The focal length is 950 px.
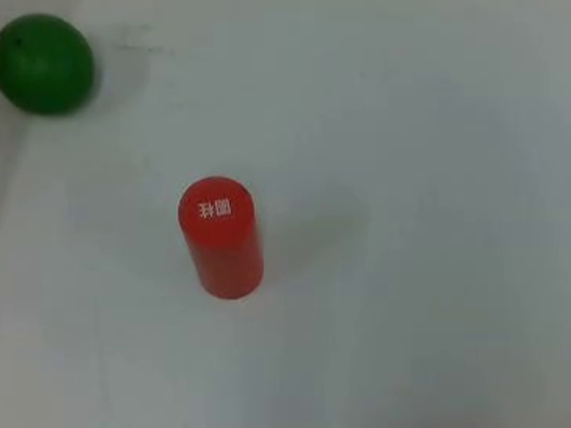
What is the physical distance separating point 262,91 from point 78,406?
17.0cm

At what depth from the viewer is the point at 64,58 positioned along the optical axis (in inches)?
17.16

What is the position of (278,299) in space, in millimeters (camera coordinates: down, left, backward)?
(37, 3, -412)

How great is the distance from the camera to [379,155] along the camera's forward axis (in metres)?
0.441

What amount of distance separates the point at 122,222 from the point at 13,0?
0.137m

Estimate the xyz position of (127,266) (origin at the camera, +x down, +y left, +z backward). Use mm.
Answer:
(23, 70, -424)

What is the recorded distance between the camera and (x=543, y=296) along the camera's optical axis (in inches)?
15.93

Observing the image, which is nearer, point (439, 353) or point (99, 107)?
point (439, 353)

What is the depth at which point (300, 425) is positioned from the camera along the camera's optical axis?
38.6 cm

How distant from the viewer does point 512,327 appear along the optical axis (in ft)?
1.309

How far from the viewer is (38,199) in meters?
0.442

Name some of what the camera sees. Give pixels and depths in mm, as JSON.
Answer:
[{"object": "green ball", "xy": [42, 63], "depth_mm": 431}, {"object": "red cylinder", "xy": [220, 238], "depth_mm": 359}]

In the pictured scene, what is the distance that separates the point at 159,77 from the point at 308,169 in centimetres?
8.7

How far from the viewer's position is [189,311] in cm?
41.2

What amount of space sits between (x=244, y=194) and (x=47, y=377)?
11.9 centimetres

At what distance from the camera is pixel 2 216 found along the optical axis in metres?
0.439

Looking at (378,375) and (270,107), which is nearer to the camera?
(378,375)
